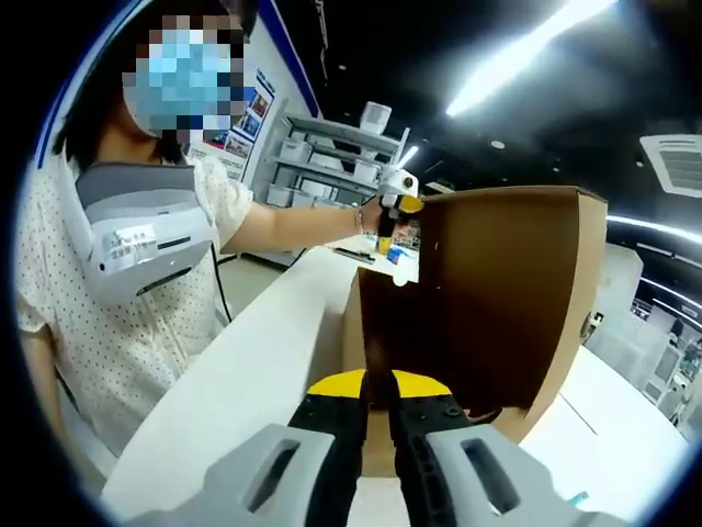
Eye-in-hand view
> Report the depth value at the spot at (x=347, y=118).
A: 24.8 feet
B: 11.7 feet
B: 11.7 feet
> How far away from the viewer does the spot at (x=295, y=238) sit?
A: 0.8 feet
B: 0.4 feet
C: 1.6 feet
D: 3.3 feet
C: 1.6 feet
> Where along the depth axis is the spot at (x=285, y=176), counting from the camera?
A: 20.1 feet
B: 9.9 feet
B: 9.9 feet
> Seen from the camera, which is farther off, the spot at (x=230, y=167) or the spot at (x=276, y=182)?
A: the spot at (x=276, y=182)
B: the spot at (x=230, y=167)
A: the spot at (x=276, y=182)
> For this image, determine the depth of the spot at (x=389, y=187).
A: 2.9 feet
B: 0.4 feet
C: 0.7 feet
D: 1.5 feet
D: 1.5 feet
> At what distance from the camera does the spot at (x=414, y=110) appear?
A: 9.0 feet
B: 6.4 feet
A: 9.0 feet
